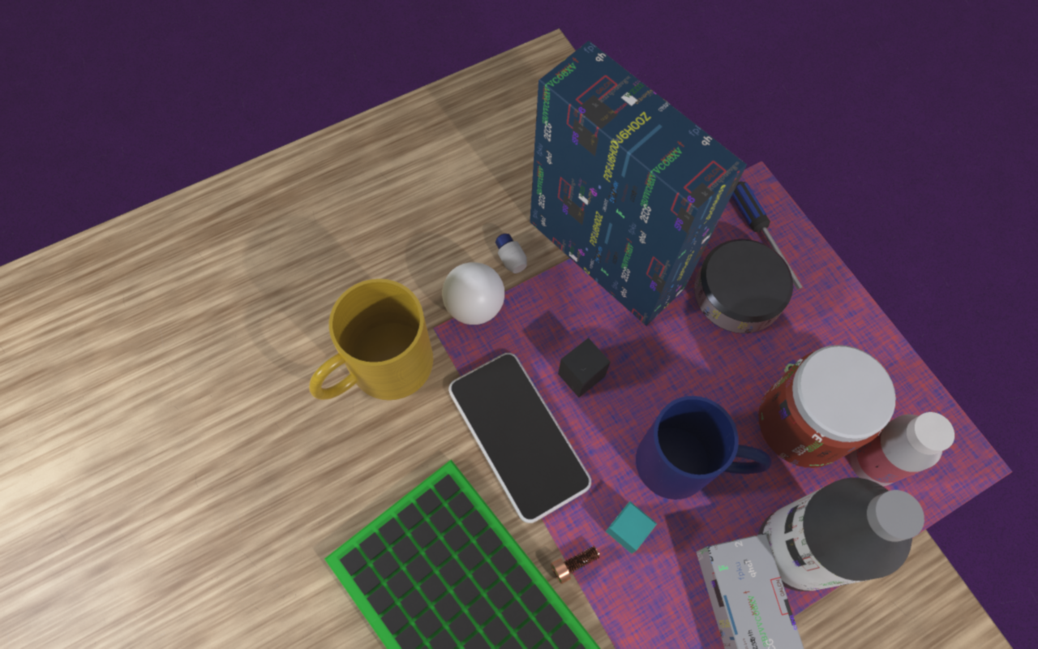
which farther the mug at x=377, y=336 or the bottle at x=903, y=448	The mug.
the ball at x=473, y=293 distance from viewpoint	0.682 m.
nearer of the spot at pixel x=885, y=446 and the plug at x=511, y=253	The spot at pixel x=885, y=446.
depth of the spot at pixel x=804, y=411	0.606 m.
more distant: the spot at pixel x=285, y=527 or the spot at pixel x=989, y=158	The spot at pixel x=989, y=158.
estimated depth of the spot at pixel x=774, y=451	0.680 m.
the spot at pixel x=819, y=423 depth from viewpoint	0.598 m.
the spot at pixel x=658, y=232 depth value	0.598 m.
